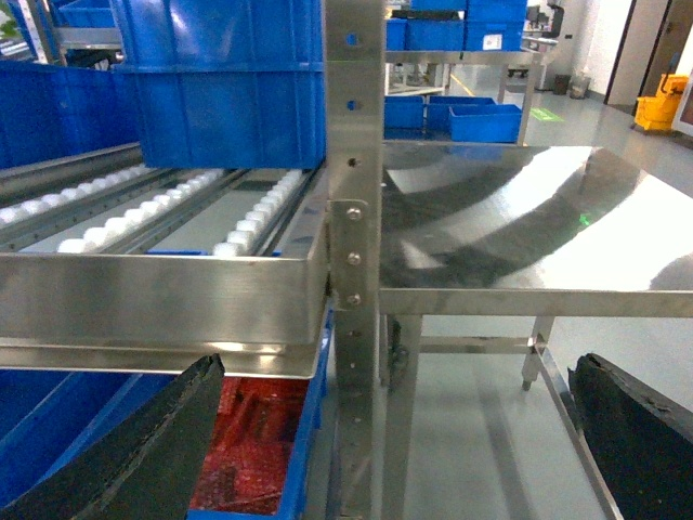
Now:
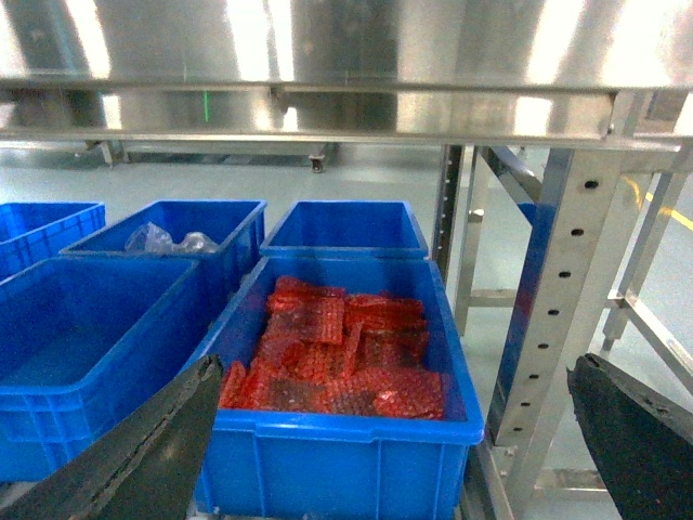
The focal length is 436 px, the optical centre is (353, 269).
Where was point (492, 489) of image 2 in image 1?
out of view
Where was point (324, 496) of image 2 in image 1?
out of view
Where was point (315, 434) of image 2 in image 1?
out of view
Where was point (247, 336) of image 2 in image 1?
hidden
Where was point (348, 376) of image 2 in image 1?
[222, 450]
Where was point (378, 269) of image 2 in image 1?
hidden
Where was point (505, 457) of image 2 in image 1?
out of view
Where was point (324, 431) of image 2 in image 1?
out of view
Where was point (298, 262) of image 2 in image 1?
hidden
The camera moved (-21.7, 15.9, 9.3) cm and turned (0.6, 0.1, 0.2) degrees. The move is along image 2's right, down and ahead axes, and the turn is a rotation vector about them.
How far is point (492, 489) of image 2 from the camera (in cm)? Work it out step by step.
Same point in image 1: out of view, so can't triangulate
Estimated depth ≈ 54.8 cm
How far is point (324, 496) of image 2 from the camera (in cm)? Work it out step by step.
Same point in image 1: out of view, so can't triangulate
Estimated depth ≈ 50.3 cm
